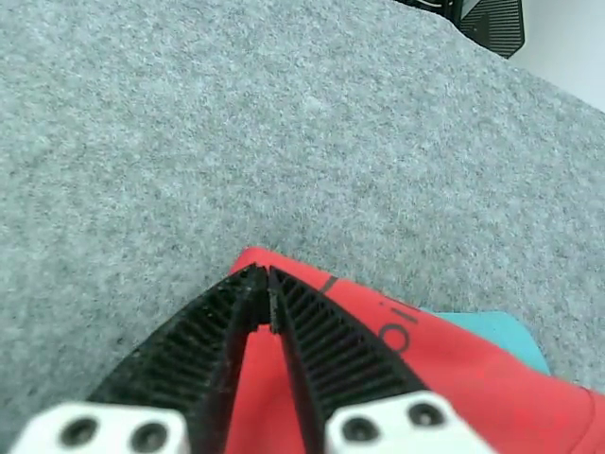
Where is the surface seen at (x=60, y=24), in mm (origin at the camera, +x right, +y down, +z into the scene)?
(-116, -96, 210)

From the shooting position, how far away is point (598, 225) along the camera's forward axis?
0.278 m

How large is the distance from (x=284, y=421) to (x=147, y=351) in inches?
2.70

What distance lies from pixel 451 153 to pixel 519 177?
5.1cm

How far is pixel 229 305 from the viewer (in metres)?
0.116

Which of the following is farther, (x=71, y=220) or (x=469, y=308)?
(x=469, y=308)

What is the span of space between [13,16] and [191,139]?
0.335 feet

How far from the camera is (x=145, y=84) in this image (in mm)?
213

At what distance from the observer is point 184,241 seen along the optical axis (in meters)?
0.191

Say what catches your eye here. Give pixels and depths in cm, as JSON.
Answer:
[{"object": "teal shirt", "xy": [496, 331], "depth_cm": 19.8}, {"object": "red shirt", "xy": [454, 378], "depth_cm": 16.0}]

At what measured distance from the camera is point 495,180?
264mm

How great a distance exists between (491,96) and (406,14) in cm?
7.9

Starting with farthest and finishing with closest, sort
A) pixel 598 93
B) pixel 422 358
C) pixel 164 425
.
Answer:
pixel 598 93 > pixel 422 358 > pixel 164 425

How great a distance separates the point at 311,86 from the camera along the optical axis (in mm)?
245

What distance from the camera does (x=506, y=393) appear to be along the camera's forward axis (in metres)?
0.157

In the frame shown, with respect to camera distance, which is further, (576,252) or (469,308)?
(576,252)

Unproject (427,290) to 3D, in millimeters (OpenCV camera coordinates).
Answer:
(67, 36, 221)

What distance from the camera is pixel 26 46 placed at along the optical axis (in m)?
0.201
